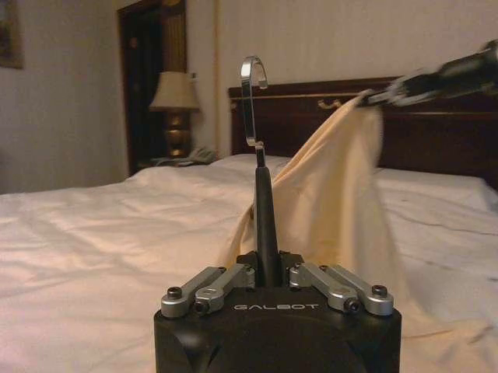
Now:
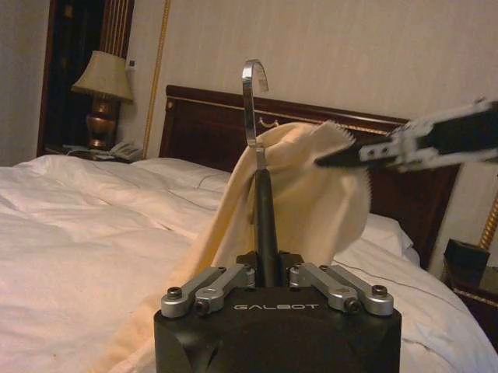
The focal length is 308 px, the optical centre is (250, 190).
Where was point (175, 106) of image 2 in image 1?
[238, 106]
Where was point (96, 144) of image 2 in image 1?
[175, 153]
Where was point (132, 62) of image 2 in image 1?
[194, 74]
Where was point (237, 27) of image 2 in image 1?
[284, 19]
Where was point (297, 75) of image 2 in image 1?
[351, 51]
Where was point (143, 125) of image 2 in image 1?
[212, 129]
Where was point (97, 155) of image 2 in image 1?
[179, 163]
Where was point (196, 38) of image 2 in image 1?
[247, 38]
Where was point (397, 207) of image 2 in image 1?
[479, 164]
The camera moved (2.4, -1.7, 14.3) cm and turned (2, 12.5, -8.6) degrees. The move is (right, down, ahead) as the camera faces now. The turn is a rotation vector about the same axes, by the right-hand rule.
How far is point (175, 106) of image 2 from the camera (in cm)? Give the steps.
Match in image 1: (238, 106)
Lens distortion: small
Without the rotation = (238, 106) rotated by (-2, -12.5, 8.6) degrees = (182, 109)
Parallax in x = 182 - 175 = 7 px, too small to triangulate
Depth by eye ~ 227.9 cm
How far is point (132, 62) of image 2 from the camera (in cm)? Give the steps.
Match in image 1: (194, 74)
Lens distortion: small
Without the rotation = (194, 74) rotated by (-2, -12.5, 8.6) degrees = (141, 67)
Parallax in x = 141 - 132 = 9 px, too small to triangulate
Depth by eye ~ 254.7 cm
